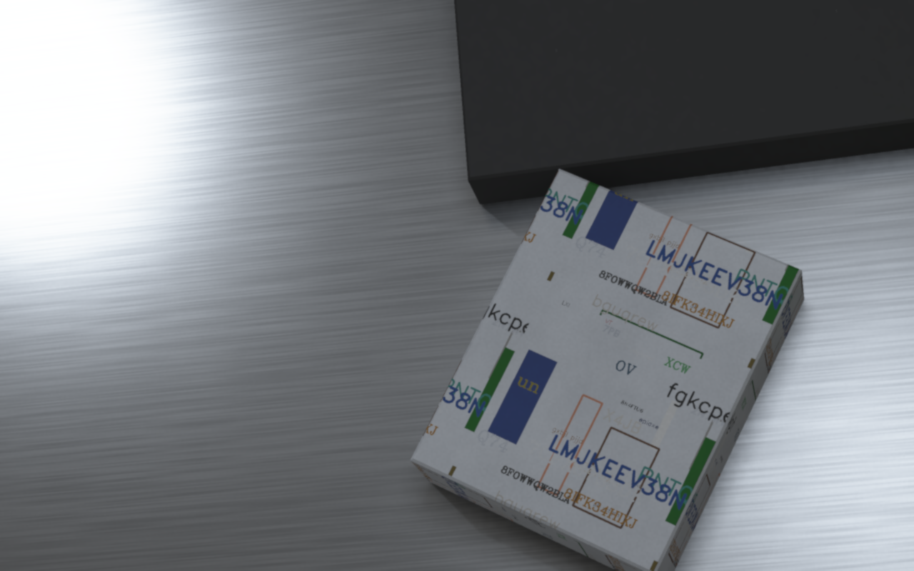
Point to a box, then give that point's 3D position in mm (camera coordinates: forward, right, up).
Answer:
(610, 377), at (595, 43, -26)

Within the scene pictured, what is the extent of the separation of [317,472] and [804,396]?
0.146 m

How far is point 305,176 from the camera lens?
663 millimetres

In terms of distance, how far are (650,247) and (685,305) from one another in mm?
20

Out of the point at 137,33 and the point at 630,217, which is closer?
the point at 630,217

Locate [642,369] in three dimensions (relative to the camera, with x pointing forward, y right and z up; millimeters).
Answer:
(594, 52, -24)

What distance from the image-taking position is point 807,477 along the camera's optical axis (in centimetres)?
60.7

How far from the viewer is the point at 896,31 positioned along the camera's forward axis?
618 mm

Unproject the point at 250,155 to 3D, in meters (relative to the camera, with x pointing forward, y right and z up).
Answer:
(0.669, -0.065, 0.041)

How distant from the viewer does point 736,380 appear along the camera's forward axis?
1.930 feet

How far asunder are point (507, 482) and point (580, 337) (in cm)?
4.6

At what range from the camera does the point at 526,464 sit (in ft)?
1.942

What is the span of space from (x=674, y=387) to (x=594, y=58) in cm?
10.7

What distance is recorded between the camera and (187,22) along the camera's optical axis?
2.256 ft

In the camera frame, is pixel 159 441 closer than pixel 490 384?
No

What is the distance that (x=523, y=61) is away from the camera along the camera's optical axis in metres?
0.637

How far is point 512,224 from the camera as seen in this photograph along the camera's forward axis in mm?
646
